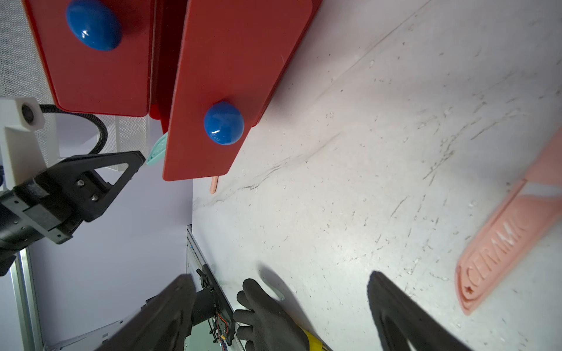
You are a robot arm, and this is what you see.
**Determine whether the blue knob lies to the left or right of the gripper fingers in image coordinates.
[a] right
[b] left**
[b] left

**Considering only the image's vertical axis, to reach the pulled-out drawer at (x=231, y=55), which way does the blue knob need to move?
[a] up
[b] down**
[a] up

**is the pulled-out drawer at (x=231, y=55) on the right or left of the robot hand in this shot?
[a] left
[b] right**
[a] left

